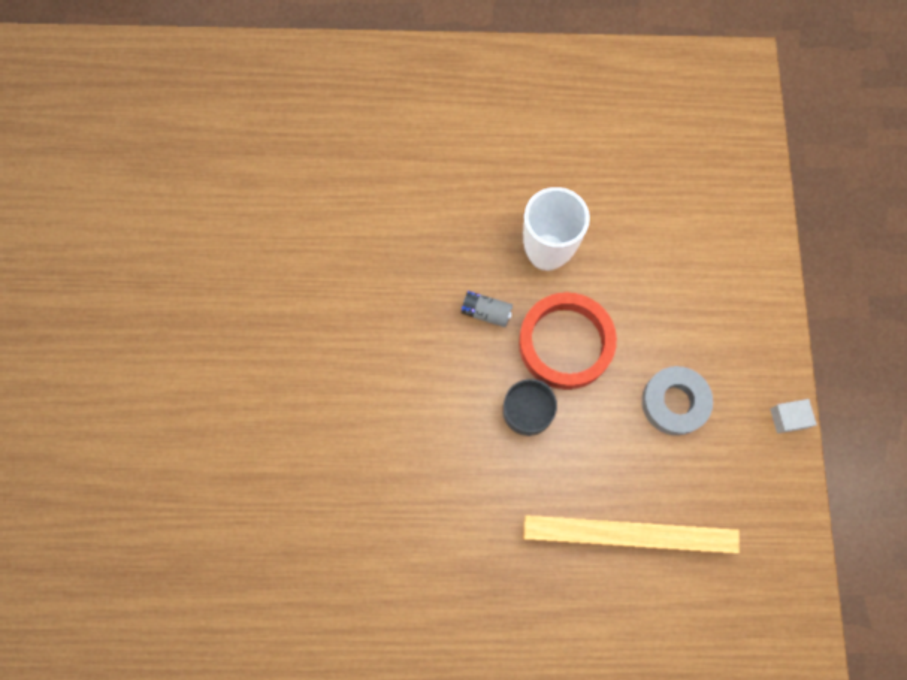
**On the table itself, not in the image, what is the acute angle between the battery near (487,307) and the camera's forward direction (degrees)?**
Approx. 69 degrees

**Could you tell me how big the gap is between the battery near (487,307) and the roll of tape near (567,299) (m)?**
Approx. 0.014 meters

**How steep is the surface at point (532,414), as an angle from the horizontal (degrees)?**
Approx. 0 degrees

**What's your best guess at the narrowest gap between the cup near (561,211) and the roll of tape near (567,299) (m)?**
Approx. 0.029 meters

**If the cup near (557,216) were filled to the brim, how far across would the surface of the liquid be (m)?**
Approx. 0.058 meters

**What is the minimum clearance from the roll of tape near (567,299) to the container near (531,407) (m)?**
Approx. 0.006 meters

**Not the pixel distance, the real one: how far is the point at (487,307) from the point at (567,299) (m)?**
Approx. 0.084 meters

